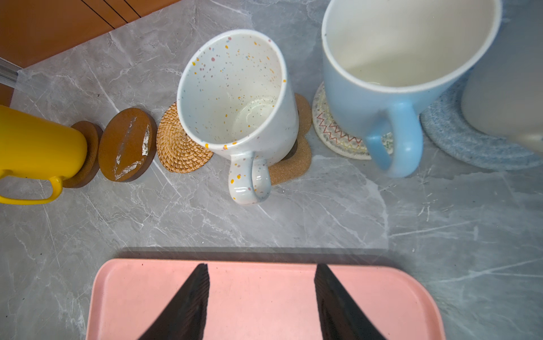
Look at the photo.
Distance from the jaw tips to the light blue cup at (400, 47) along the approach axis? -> approximately 4.4in
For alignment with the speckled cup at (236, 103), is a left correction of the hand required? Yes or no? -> yes
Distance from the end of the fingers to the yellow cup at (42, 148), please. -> approximately 13.4in
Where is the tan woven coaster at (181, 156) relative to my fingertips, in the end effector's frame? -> 4.3in to the left, then 0.8in down, then 6.9in forward
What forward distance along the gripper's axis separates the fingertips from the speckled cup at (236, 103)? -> approximately 6.5in
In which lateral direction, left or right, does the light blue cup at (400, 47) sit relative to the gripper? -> right
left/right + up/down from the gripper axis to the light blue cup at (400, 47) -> 4.3in to the right, then 3.8in up
